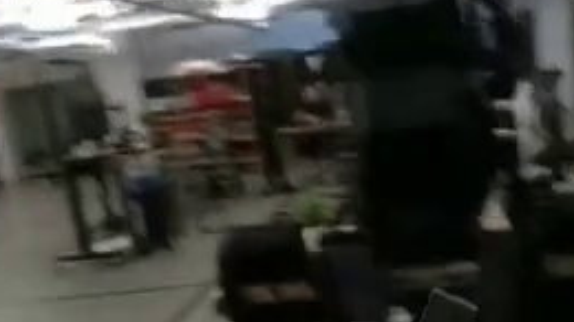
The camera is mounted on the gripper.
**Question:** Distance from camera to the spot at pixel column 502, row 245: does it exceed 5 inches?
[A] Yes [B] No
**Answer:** [A]

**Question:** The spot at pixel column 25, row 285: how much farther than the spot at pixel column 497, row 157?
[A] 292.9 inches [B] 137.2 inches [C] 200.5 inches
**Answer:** [C]

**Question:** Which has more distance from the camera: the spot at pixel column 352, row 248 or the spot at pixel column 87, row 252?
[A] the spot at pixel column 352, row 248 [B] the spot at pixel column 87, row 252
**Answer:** [B]

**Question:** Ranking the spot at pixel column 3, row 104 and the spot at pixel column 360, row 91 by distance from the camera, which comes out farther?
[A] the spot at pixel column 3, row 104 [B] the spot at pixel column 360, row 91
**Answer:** [A]

